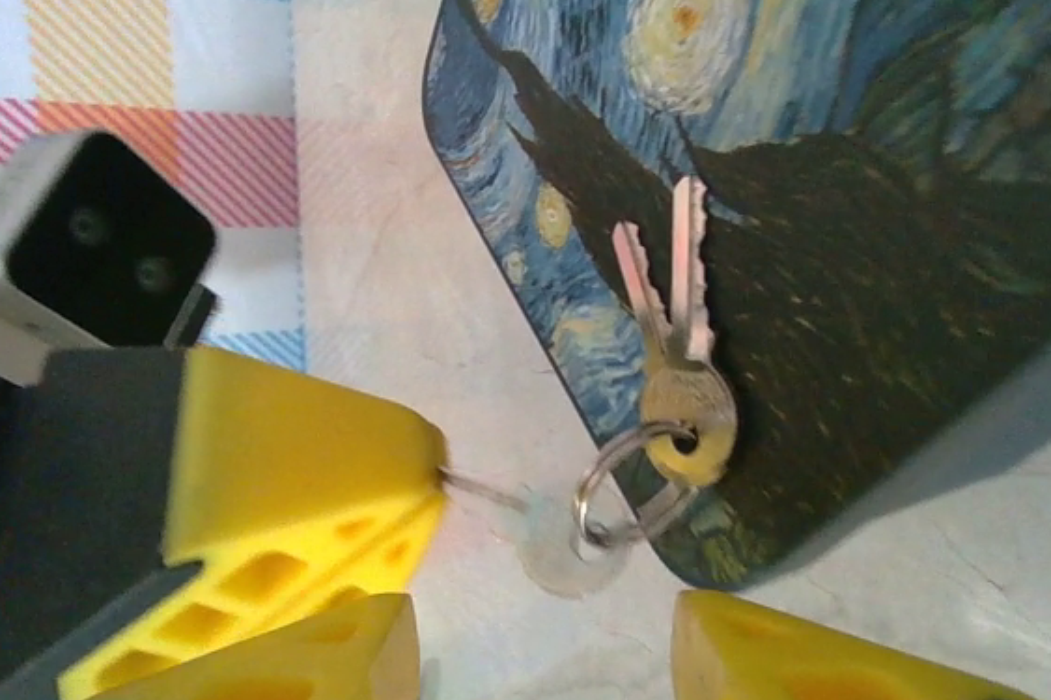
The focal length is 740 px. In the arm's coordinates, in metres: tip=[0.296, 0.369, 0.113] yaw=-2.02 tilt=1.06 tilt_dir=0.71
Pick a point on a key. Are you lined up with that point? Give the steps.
Key: at (686, 392)
Spot straight below the gripper: (971, 499)
Offset right in the image ≈ 0.002 m
Offset up in the image ≈ 0.029 m
Image right, in the arm's axes = (cos(yaw), sin(yaw)) = (cos(-2.02), sin(-2.02)) = (-0.434, -0.901)
Image up, in the arm's axes = (-sin(yaw), cos(yaw)) = (0.901, -0.434)
Move = offset right · image right + offset up · image up = 0.002 · (-0.434, -0.901) + 0.029 · (0.901, -0.434) = (0.025, -0.014) m
Target = tip + move = (0.296, 0.369) + (0.025, -0.014) = (0.321, 0.355) m
Distance to move = √(0.025² + (-0.014)²) = 0.029 m
Lined up (within 0.02 m)? 0.029 ≥ 0.02, so no
